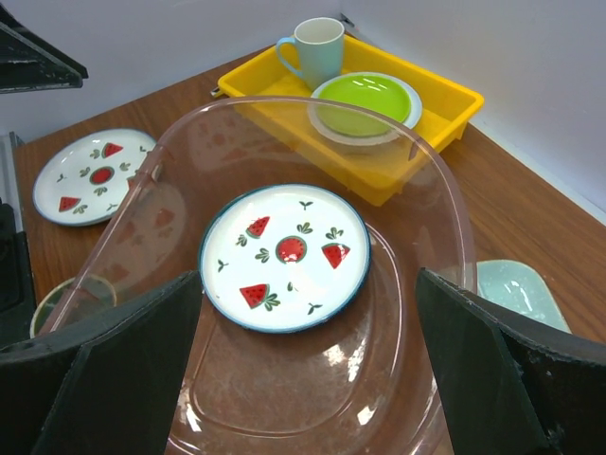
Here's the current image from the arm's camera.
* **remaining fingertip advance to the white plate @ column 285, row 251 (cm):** 19.8
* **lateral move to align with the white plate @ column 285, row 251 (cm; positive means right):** -3.0
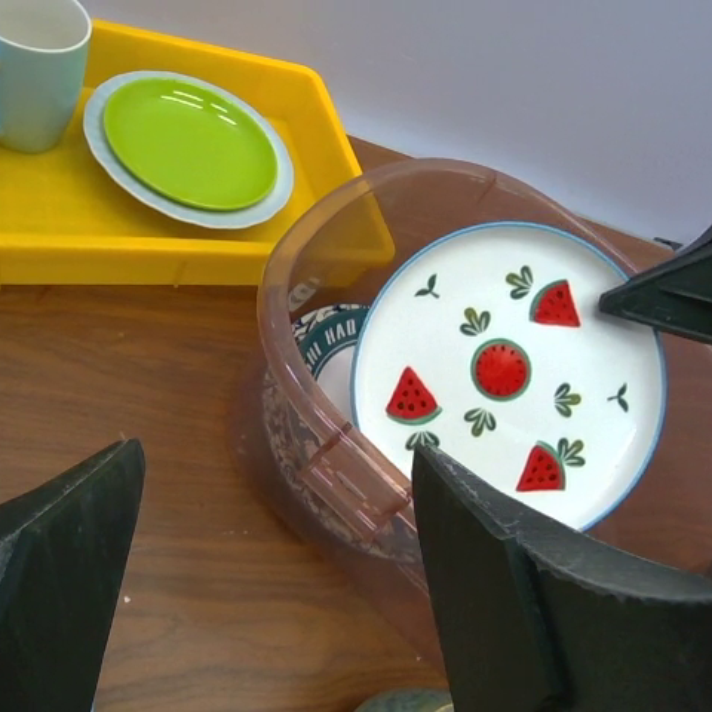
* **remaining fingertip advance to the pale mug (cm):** 32.3
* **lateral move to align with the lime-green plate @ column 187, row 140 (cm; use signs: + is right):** -9.2
